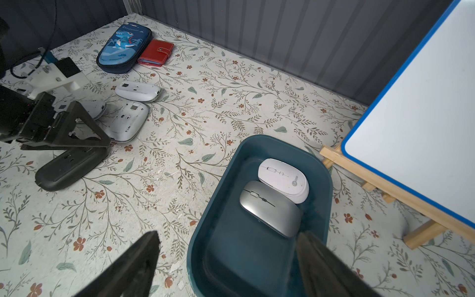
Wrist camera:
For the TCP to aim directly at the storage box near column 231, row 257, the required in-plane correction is 0 cm to the right and 18 cm down.
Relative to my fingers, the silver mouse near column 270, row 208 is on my right.
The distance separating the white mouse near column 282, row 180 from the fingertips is 23 cm.
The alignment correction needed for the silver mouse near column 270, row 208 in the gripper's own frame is 6 cm to the right and 12 cm down.
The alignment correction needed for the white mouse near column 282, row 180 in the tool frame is 9 cm to the right and 10 cm down.
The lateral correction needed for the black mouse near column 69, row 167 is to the left.
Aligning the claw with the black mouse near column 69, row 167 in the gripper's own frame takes 30 cm to the left and 8 cm down.
